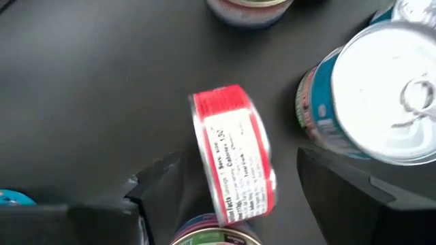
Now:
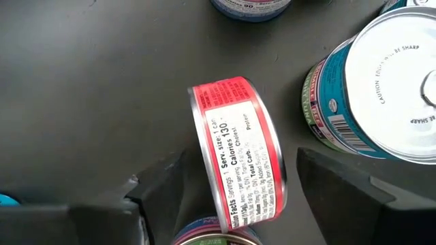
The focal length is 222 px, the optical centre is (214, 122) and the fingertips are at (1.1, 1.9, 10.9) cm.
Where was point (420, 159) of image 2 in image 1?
[401, 160]
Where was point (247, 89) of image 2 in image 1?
[242, 97]
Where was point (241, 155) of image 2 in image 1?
[236, 157]
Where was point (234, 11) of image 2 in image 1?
[232, 21]
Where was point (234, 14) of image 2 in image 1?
[231, 23]
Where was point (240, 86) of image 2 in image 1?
[235, 94]
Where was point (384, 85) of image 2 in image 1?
[368, 92]
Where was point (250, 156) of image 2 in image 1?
[243, 159]
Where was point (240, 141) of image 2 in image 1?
[235, 146]
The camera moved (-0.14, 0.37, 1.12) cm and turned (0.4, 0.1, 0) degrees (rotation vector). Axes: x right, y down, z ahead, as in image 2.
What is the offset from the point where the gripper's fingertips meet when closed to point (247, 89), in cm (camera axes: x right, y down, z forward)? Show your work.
Match in image 1: (242, 97)
Lens distortion: small
With the camera's turn undone = (242, 97) rotated by (-0.4, -0.1, 0) degrees = (242, 99)
Disparity in y = 99 - 89 = 10 px
Pixels from centre = 99 - 122 = -23 px
Depth = (focal length × move down - pixels from centre × move ahead) / disparity = (222 × 0.37 - (-23) × 1.12) / 10 = (82.14 - (-25.76)) / 10 = 107.9 / 10 = 10.8 cm
Right of the camera = (x - centre x) × depth / focal length = (247 - 214) × 10.8 / 222 = 1.6 cm
Down from the camera = (y - centre y) × depth / focal length = (89 - 122) × 10.8 / 222 = -1.6 cm
Offset = (right, down, depth) - fingertips = (1.6, -1.6, 10.8) - (1.1, 1.9, 10.9) = (0.5, -3.5, -0.1) cm
If I closed now, would that point be between the fingertips? no
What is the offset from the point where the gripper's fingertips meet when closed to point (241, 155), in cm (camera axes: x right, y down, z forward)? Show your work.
Match in image 1: (236, 157)
Lens distortion: small
With the camera's turn undone = (236, 157) rotated by (-0.4, -0.1, 0) degrees = (236, 159)
Disparity in x = 236 - 241 = -5 px, too small to triangulate
Depth by eye ≈ 9.4 cm
Right of the camera = (x - centre x) × depth / focal length = (241 - 214) × 9.4 / 222 = 1.1 cm
Down from the camera = (y - centre y) × depth / focal length = (155 - 122) × 9.4 / 222 = 1.4 cm
Offset = (right, down, depth) - fingertips = (1.1, 1.4, 9.4) - (1.1, 1.9, 10.9) = (0.0, -0.5, -1.5) cm
If I closed now, would that point be between the fingertips? yes
